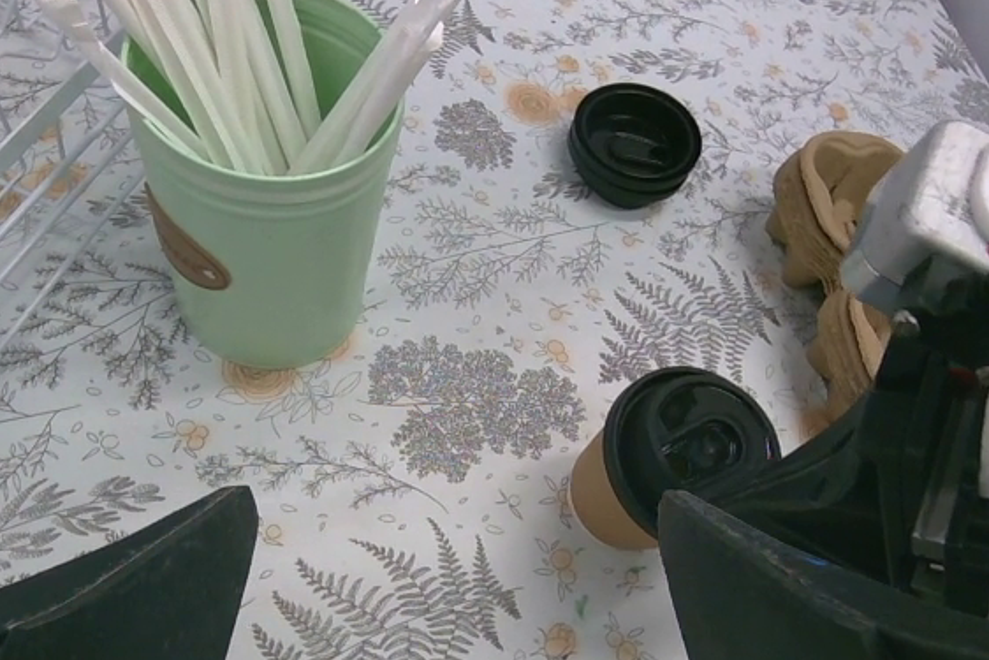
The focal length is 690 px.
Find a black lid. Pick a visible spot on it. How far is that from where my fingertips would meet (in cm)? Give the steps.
Where the fingertips would meet: pixel (455, 507), depth ≈ 14.9 cm
Black lid: pixel (634, 136), depth ≈ 49.2 cm
Forward = object depth − fingertip depth = 49.2 − 14.9 = 34.3 cm
Right of the fingertips ≈ 12.5 cm
Down from the fingertips ≈ -22.4 cm
Straight-line distance = √(forward² + right² + down²) = √(34.3² + 12.5² + (-22.4)²) = 42.8 cm
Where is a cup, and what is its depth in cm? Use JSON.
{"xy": [270, 254], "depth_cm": 28.5}
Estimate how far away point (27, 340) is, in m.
0.36
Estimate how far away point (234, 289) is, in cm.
30.9
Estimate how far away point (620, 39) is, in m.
0.56
